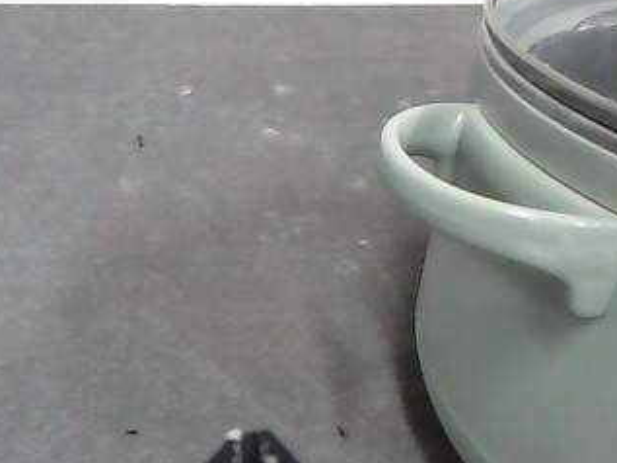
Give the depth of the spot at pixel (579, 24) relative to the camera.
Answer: It's about 12.3 inches away.
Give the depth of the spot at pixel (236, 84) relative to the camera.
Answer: It's about 23.2 inches away.
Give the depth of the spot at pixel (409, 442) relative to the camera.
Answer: It's about 11.9 inches away.
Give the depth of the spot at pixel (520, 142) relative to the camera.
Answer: It's about 8.7 inches away.
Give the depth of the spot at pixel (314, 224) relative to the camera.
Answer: It's about 17.0 inches away.
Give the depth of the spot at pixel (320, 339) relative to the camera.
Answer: It's about 13.8 inches away.
